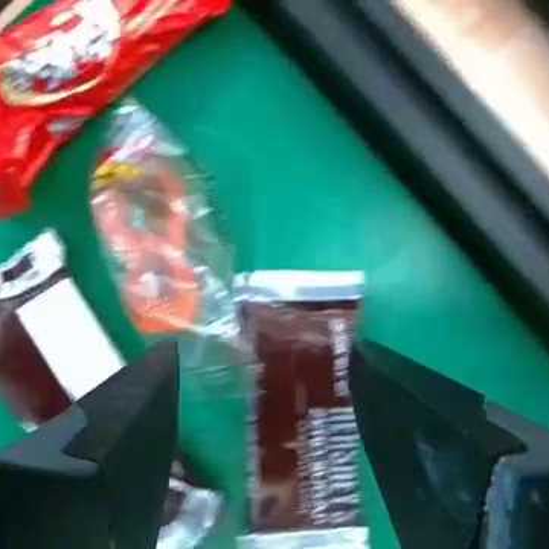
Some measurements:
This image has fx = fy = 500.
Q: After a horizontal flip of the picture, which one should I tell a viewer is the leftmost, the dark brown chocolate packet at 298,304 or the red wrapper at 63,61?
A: The dark brown chocolate packet
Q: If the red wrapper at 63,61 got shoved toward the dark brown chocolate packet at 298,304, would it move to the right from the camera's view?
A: Yes
